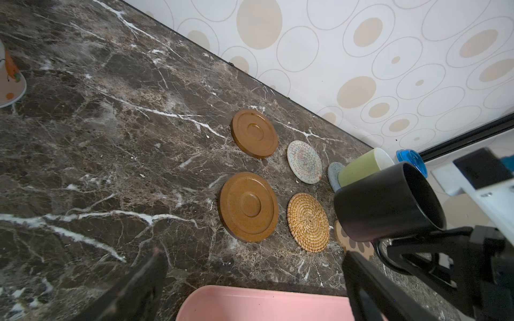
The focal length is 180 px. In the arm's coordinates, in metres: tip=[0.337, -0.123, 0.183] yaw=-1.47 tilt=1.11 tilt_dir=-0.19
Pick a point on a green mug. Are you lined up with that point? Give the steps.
Green mug: at (361, 169)
Going straight down, the gripper lands at: (182, 275)
Gap right in the image ≈ 0.327 m
Gap up in the image ≈ 0.188 m
Image right, in the arm's axes = (cos(yaw), sin(yaw)) = (cos(-1.47), sin(-1.47)) = (0.101, -0.995)
Image up, in the arm's axes = (-sin(yaw), cos(yaw)) = (0.995, 0.101)
Move = gap right * image right + gap up * image up = 0.327 * (0.101, -0.995) + 0.188 * (0.995, 0.101) = (0.220, -0.306) m
Target = tip + move = (0.337, -0.123) + (0.220, -0.306) = (0.557, -0.429) m
Length of the move = sqrt(0.220^2 + (-0.306)^2) = 0.377 m
Lined up (within 0.02 m)? 0.377 >= 0.02, so no
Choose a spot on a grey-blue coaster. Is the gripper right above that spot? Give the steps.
Grey-blue coaster: at (332, 173)
Going straight down, the gripper lands at: (182, 275)
Gap right in the image ≈ 0.323 m
Gap up in the image ≈ 0.211 m
Image right, in the arm's axes = (cos(yaw), sin(yaw)) = (cos(-1.47), sin(-1.47)) = (0.101, -0.995)
Image up, in the arm's axes = (-sin(yaw), cos(yaw)) = (0.995, 0.101)
Move = gap right * image right + gap up * image up = 0.323 * (0.101, -0.995) + 0.211 * (0.995, 0.101) = (0.243, -0.300) m
Target = tip + move = (0.337, -0.123) + (0.243, -0.300) = (0.580, -0.423) m
Length of the move = sqrt(0.243^2 + (-0.300)^2) = 0.386 m
Lined up (within 0.02 m)? 0.386 >= 0.02, so no
